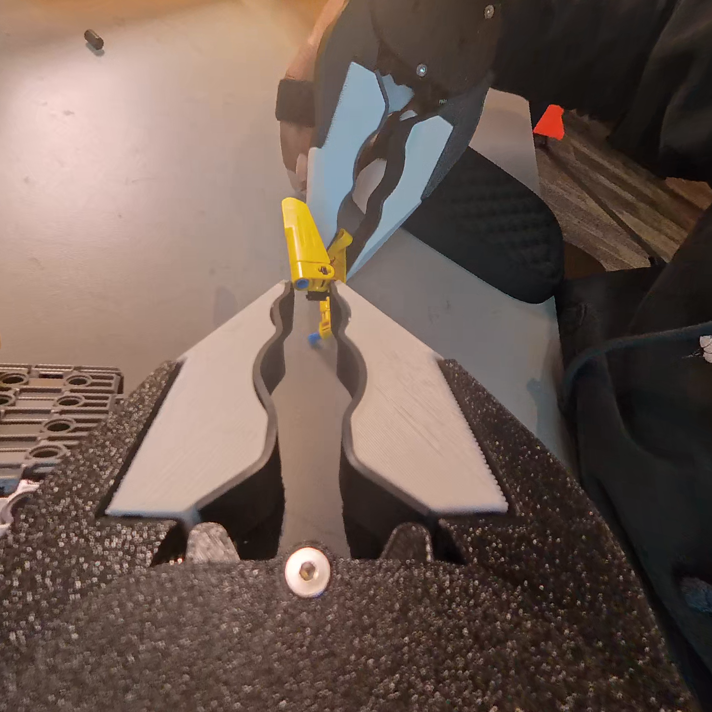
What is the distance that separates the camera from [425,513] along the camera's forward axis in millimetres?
67

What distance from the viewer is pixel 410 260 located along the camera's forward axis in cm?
27.3

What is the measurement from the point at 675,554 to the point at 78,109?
0.380 m

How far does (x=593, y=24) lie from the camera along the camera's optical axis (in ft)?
0.920

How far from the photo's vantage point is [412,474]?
73mm

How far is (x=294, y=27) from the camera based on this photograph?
0.325 meters

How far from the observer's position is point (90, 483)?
0.065m

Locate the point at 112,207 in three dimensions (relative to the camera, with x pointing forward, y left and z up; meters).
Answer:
(0.182, 0.126, 0.077)

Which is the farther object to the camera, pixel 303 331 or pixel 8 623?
pixel 303 331

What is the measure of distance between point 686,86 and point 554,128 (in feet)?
7.356

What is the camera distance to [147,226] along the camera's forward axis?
0.187m

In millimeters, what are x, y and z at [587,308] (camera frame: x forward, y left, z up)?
(307, -170, 38)

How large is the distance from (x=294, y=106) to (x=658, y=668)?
9.15 inches

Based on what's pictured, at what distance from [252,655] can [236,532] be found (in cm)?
2.7

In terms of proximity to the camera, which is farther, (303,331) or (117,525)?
(303,331)

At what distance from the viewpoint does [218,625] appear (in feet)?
0.158

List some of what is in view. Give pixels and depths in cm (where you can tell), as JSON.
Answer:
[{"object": "black mesh chair seat", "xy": [492, 224]}, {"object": "scuffed pale grey tabletop", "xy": [66, 173], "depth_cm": 17.6}]
